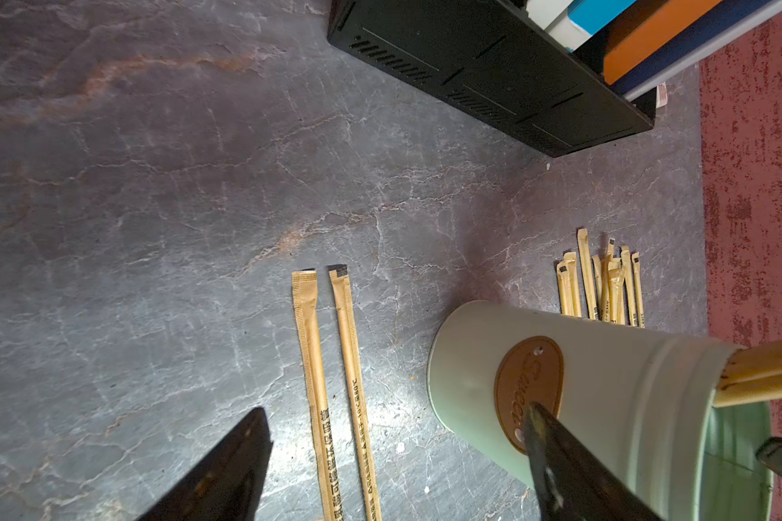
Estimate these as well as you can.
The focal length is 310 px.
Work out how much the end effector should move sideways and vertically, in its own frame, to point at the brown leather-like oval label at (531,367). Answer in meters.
0.077 meters to the right, 0.047 meters down

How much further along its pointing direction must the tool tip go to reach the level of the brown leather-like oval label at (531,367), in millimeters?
64 millimeters

